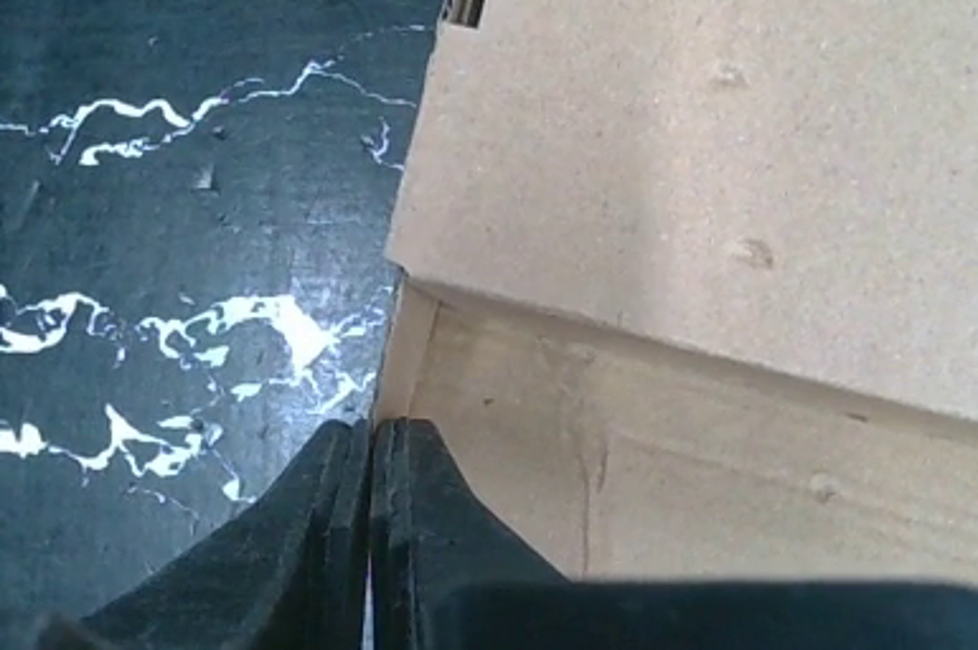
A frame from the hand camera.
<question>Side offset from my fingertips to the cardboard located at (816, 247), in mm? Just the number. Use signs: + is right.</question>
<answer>57</answer>
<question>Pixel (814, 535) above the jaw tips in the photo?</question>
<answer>no</answer>
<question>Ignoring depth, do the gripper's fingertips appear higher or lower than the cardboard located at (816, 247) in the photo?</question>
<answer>lower</answer>
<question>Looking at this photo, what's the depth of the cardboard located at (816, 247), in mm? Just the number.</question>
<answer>124</answer>
